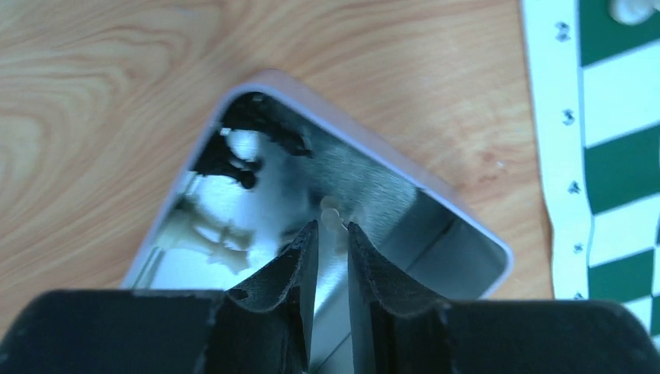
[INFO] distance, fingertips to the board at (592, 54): 5.2 inches
